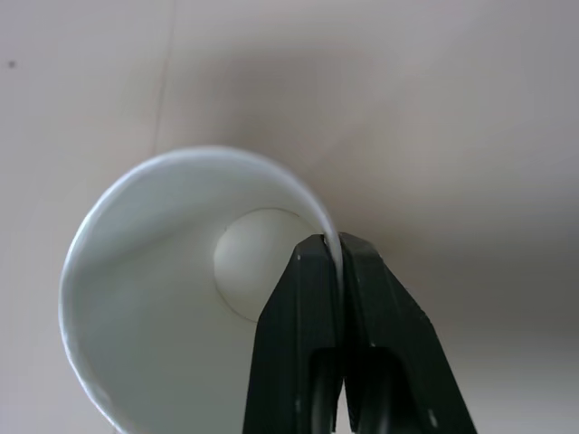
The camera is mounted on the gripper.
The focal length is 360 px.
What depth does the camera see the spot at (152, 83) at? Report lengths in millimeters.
approximately 217 mm

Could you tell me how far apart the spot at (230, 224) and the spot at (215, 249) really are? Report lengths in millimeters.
approximately 12 mm

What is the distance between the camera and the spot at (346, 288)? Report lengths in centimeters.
approximately 7.1 cm

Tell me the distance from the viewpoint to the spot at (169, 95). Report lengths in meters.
approximately 0.213 m

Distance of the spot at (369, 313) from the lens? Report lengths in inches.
approximately 2.5 in

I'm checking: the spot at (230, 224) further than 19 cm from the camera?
no

